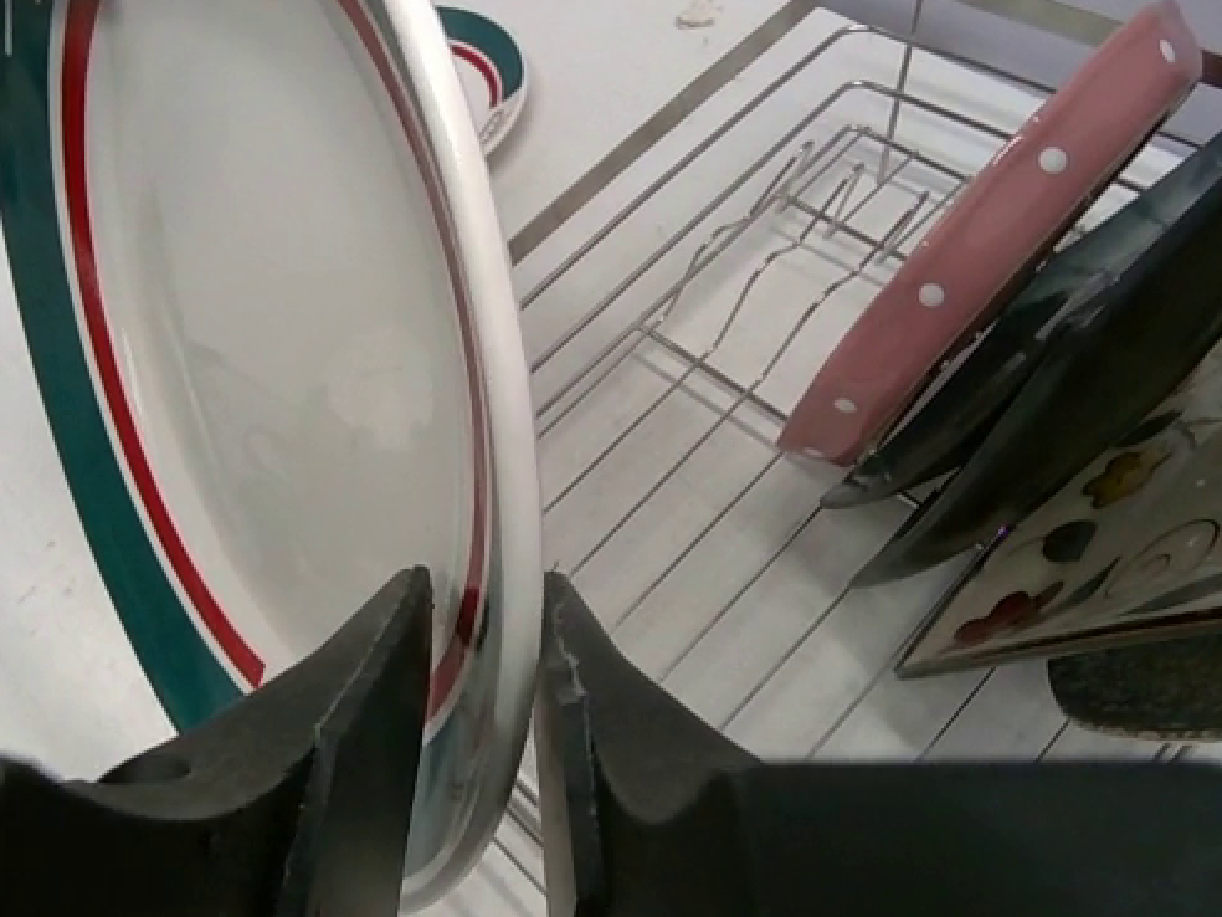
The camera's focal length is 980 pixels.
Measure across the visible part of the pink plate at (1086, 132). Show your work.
Real size ≈ 3.0 cm
Edge pixels: (955, 204), (1030, 270)
Size in the image = √((1030 - 955)² + (270 - 204)²) = 100 px
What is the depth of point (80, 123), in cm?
21.0
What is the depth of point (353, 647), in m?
0.110
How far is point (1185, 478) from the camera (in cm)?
30.9
